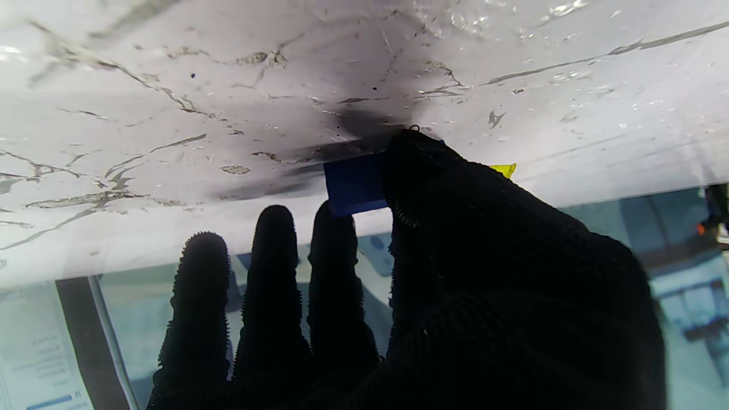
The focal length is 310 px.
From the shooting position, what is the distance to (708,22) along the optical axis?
2.59 inches

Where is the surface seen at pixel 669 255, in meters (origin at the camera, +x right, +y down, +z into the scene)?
(0.737, 0.119, 0.717)

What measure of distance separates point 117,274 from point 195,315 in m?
0.43

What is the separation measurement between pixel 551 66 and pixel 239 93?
7.2 cm

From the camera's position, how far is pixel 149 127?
6.9 cm

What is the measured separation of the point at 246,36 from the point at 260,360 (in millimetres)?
93

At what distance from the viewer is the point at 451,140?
0.11 metres

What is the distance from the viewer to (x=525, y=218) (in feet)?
0.20

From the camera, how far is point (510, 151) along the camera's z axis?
0.440 ft

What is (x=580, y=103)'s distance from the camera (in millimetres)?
98

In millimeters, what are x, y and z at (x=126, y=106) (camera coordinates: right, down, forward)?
(-44, -19, 60)

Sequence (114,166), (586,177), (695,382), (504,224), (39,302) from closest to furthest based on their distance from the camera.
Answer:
(504,224)
(114,166)
(586,177)
(39,302)
(695,382)

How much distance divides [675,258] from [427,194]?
981mm

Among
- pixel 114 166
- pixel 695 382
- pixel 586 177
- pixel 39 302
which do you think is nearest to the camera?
pixel 114 166

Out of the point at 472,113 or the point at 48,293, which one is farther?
the point at 48,293

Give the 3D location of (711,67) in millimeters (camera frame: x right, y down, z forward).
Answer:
(104, -40, 88)

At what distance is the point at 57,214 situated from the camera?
0.11 m

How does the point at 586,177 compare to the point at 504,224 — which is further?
the point at 586,177

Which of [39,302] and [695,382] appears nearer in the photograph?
[39,302]

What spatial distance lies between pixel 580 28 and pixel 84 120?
102 mm

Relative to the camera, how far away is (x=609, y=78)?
3.32 inches

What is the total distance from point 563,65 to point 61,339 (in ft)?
1.87

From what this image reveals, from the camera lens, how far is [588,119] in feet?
0.37
